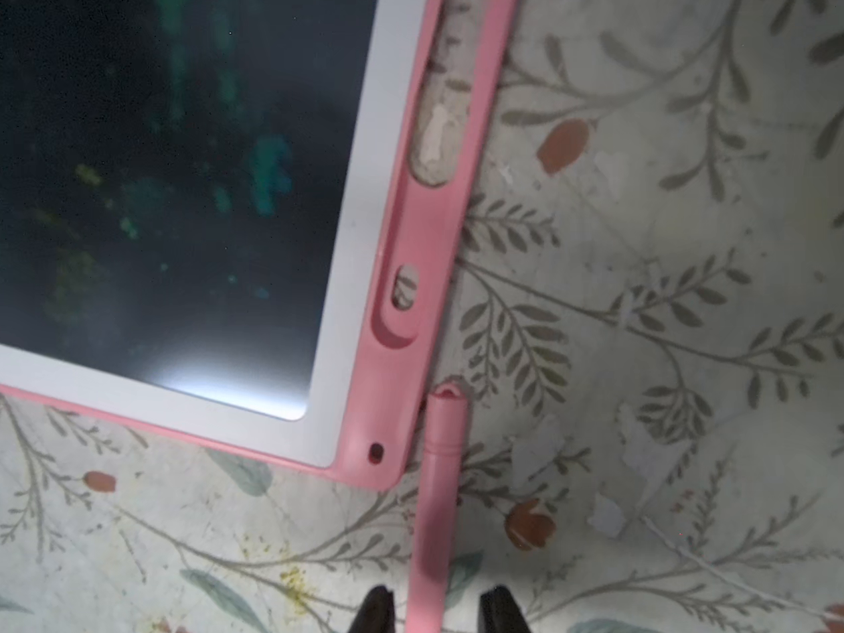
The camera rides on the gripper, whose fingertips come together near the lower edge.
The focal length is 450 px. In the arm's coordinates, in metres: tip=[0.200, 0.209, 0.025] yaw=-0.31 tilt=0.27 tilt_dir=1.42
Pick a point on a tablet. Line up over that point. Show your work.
Tablet: pixel (426, 232)
Where the gripper would land: (448, 579)
Offset right in the picture ≈ -0.005 m
Offset up in the picture ≈ 0.073 m
Picture right, in the arm's axes = (cos(yaw), sin(yaw)) = (cos(-0.31), sin(-0.31)) = (0.952, -0.305)
Picture up, in the arm's axes = (-sin(yaw), cos(yaw)) = (0.305, 0.952)
Move = offset right * picture right + offset up * picture up = -0.005 * (0.952, -0.305) + 0.073 * (0.305, 0.952) = (0.018, 0.071) m
New position = tip + move = (0.200, 0.209) + (0.018, 0.071) = (0.218, 0.280) m
Distance to move = sqrt(0.018^2 + 0.071^2) = 0.073 m
Already lined up (within 0.02 m)? 0.073 >= 0.02, so no
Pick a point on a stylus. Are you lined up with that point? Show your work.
Stylus: pixel (436, 490)
Where the gripper would land: (448, 579)
Offset right in the picture ≈ -0.003 m
Offset up in the picture ≈ 0.020 m
Picture right, in the arm's axes = (cos(yaw), sin(yaw)) = (cos(-0.31), sin(-0.31)) = (0.952, -0.305)
Picture up, in the arm's axes = (-sin(yaw), cos(yaw)) = (0.305, 0.952)
Move = offset right * picture right + offset up * picture up = -0.003 * (0.952, -0.305) + 0.020 * (0.305, 0.952) = (0.003, 0.020) m
New position = tip + move = (0.200, 0.209) + (0.003, 0.020) = (0.203, 0.229) m
Distance to move = sqrt(0.003^2 + 0.020^2) = 0.02022 m
Lined up (within 0.02 m)? 0.02022 >= 0.02, so no
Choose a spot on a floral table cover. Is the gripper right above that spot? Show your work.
Floral table cover: pixel (794, 554)
Where the gripper would land: (448, 579)
Offset right in the picture ≈ 0.083 m
Offset up in the picture ≈ 0.003 m
Picture right, in the arm's axes = (cos(yaw), sin(yaw)) = (cos(-0.31), sin(-0.31)) = (0.952, -0.305)
Picture up, in the arm's axes = (-sin(yaw), cos(yaw)) = (0.305, 0.952)
Move = offset right * picture right + offset up * picture up = 0.083 * (0.952, -0.305) + 0.003 * (0.305, 0.952) = (0.080, -0.022) m
New position = tip + move = (0.200, 0.209) + (0.080, -0.022) = (0.280, 0.187) m
Distance to move = sqrt(0.080^2 + (-0.022)^2) = 0.083 m
Lined up (within 0.02 m)? 0.083 >= 0.02, so no
